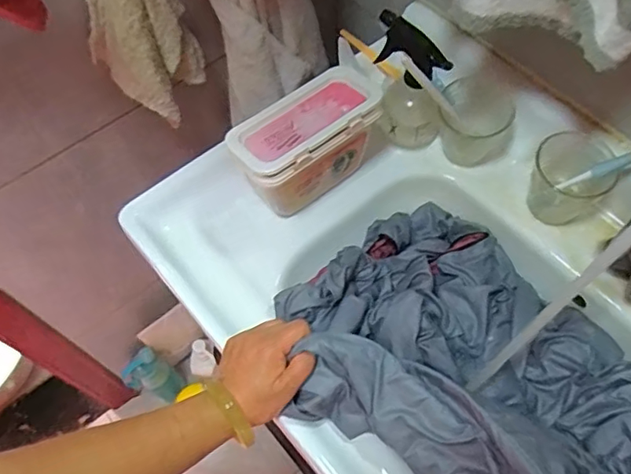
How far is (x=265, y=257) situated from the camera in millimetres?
624

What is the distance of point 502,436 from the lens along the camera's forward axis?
0.417 meters

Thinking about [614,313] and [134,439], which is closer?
[134,439]

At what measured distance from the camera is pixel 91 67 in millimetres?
647

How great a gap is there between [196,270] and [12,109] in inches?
10.65

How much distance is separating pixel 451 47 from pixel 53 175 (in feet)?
1.746

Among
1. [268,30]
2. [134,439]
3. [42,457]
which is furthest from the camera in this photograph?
[268,30]

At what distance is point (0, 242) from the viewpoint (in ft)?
2.420

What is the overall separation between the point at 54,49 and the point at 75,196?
224mm

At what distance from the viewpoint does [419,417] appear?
47.3 cm

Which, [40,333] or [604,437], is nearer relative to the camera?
[604,437]

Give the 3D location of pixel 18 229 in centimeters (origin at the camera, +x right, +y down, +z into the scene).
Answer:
(-39.1, -1.0, 73.8)

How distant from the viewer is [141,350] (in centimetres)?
110.3

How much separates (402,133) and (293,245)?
7.28 inches

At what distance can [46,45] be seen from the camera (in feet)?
1.933

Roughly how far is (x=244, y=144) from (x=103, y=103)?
244 mm

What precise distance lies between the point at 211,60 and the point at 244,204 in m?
0.244

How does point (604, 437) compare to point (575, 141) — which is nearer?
point (604, 437)

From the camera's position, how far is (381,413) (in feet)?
1.576

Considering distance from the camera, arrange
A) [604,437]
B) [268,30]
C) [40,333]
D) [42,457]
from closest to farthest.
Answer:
[42,457] < [604,437] < [268,30] < [40,333]

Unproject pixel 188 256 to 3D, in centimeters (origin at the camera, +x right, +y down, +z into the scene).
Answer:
(-14.0, 2.2, 61.1)

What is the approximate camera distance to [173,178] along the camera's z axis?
2.022 ft

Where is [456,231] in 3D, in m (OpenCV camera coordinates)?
(0.172, -0.006, 0.663)
